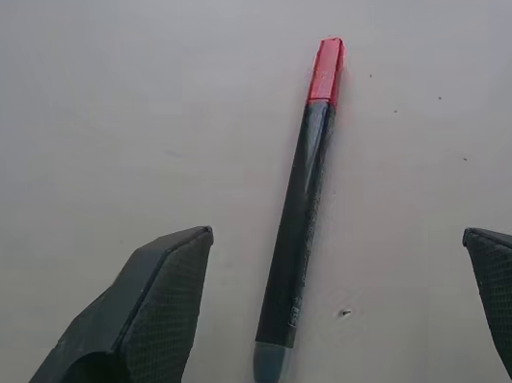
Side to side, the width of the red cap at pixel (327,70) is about 1.0 centimeters.
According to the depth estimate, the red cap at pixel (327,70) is 14.5 centimeters from the camera.
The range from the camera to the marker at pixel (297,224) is 12.0 centimeters.
